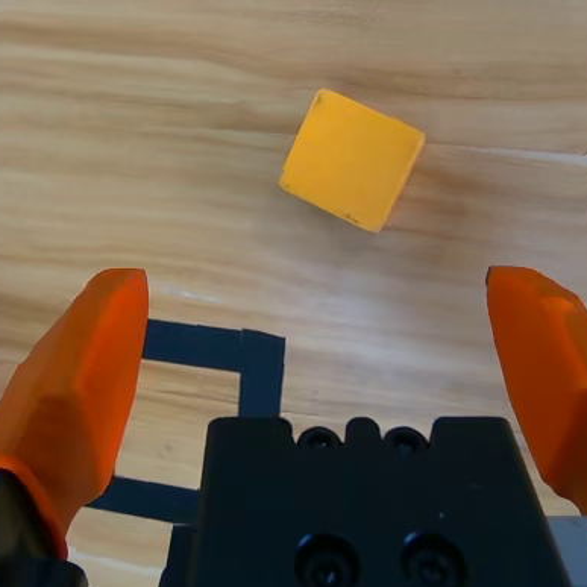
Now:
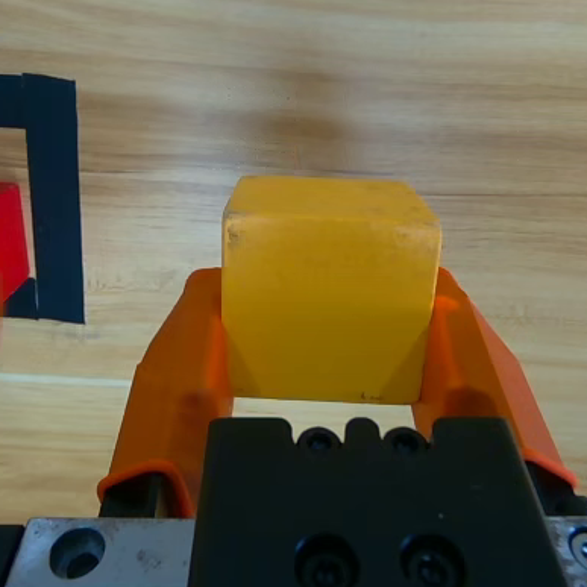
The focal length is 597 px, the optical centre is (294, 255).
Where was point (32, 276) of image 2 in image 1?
hidden
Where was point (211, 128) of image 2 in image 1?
[398, 384]
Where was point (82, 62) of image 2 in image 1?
[292, 324]
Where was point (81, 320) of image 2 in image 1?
hidden
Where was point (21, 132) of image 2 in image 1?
[237, 375]
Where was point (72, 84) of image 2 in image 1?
[282, 340]
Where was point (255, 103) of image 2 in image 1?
[439, 366]
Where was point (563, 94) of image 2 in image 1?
out of view
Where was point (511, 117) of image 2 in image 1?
out of view
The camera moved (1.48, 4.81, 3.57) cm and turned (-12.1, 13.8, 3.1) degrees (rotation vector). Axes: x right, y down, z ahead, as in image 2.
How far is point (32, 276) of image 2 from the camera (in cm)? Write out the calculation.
Same point in image 1: hidden, so can't triangulate
Estimated depth ≈ 25.0 cm
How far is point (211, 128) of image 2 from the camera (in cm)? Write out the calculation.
Same point in image 1: (398, 384)
Lens distortion: small
With the camera's turn undone = (398, 384) rotated by (12.1, -13.8, -3.1) degrees = (255, 253)
Shift in y = 253 - 128 = 125 px
Pixels from centre = 253 - 255 = -2 px
Depth = (focal length × move down - pixels from centre × move ahead) / shift = (597 × 4.81 - (-2) × 3.57) / 125 = (2871.57 - (-7.14)) / 125 = 2878.71 / 125 = 23.0 cm
